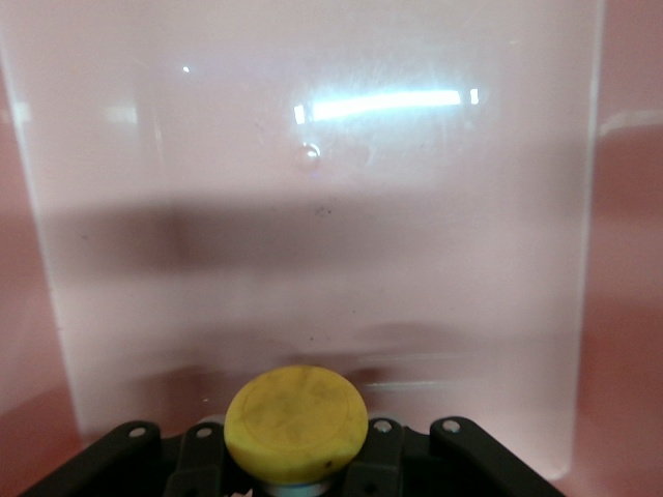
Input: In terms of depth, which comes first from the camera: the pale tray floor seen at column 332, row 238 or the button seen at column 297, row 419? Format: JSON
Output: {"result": "button"}
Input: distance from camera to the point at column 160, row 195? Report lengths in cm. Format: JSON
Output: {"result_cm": 15.5}
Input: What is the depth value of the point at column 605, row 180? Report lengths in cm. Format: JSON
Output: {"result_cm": 14.4}
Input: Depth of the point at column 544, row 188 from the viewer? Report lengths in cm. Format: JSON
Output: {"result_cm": 15.4}
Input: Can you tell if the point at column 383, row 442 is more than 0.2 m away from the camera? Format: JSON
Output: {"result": false}
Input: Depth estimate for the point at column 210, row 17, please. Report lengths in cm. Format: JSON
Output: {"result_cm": 14.1}
